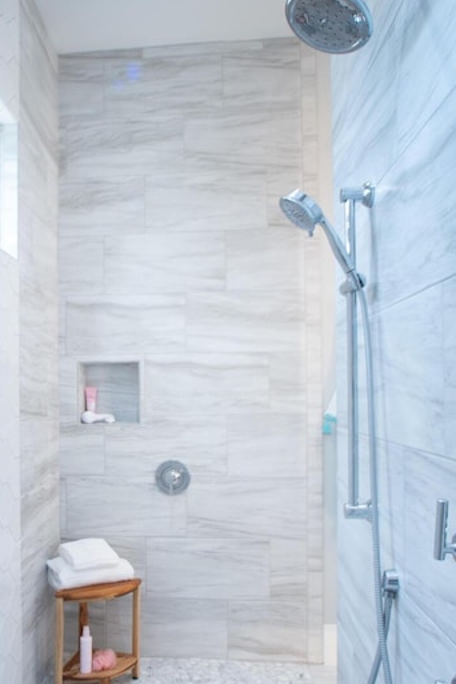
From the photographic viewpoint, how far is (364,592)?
1470 millimetres

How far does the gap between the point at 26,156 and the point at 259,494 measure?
5.70ft

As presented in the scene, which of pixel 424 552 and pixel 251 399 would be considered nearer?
pixel 424 552

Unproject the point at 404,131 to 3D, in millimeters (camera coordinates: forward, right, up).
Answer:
(1206, 326, 394)

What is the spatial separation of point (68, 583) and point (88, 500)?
0.47m

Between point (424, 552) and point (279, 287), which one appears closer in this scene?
point (424, 552)

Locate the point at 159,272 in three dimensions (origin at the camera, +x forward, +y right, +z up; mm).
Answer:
(2762, -327, 314)

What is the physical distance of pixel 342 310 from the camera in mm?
1709

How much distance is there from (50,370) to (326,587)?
1.59 m

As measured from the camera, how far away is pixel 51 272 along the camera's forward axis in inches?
104

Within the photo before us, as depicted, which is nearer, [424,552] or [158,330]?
[424,552]

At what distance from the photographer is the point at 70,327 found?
2.73m

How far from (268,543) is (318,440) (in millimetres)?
515

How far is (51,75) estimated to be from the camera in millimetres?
2724

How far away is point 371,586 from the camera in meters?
1.40

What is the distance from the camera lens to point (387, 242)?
1318 mm

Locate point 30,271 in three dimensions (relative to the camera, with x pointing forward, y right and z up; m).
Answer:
(2.32, -0.79, 0.28)

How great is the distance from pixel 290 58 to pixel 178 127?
23.3 inches

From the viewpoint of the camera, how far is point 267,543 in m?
2.68

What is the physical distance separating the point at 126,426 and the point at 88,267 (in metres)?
0.76

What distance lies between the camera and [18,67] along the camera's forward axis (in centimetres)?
222
